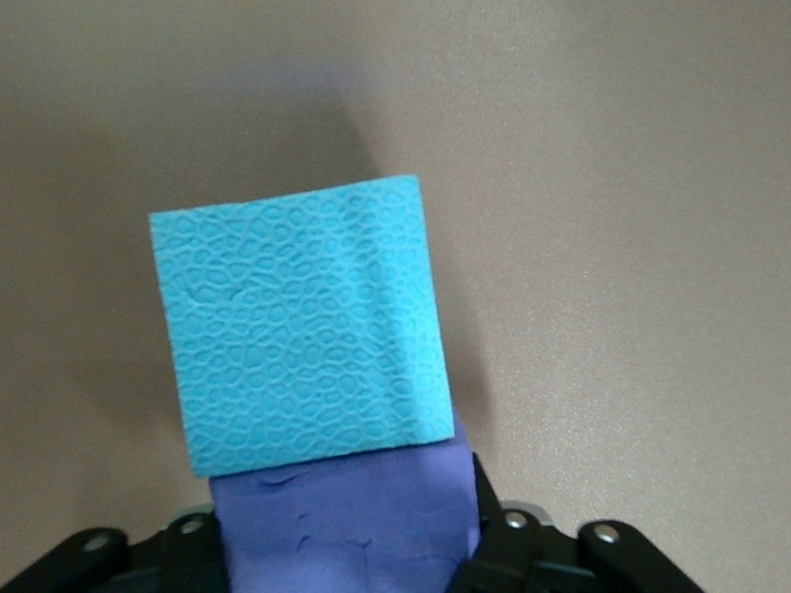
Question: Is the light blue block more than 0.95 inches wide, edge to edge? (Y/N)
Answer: Y

